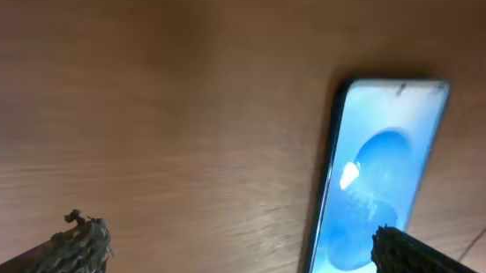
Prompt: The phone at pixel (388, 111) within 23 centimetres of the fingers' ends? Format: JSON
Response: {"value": true}

